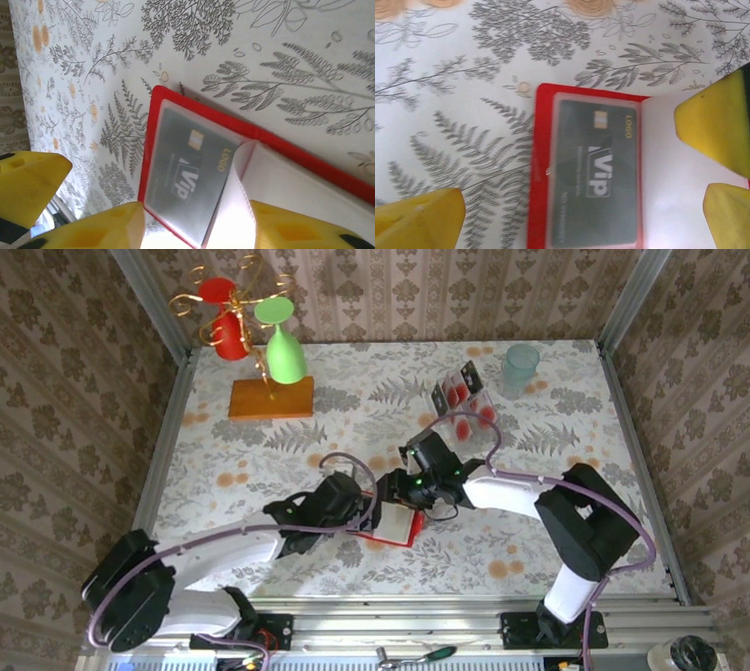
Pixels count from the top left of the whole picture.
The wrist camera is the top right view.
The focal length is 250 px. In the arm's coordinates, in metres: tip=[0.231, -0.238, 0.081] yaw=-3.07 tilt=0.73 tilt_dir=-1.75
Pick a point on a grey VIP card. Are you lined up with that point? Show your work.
Grey VIP card: pixel (593, 177)
Spot straight below the gripper: (564, 189)
Error right in the image ≈ 0.018 m
Error up in the image ≈ 0.006 m
Image right, in the arm's axes = (cos(yaw), sin(yaw)) = (cos(-3.07), sin(-3.07)) = (-0.997, -0.072)
Image up, in the arm's axes = (-sin(yaw), cos(yaw)) = (0.072, -0.997)
Move = error right × image right + error up × image up = 0.018 × (-0.997, -0.072) + 0.006 × (0.072, -0.997) = (-0.018, -0.007) m
Goal = tip + move = (0.231, -0.238) + (-0.018, -0.007) = (0.213, -0.245) m
Length of the move = √((-0.018)² + (-0.007)²) = 0.019 m
Lined up (within 0.02 m)? 0.019 < 0.02, so yes
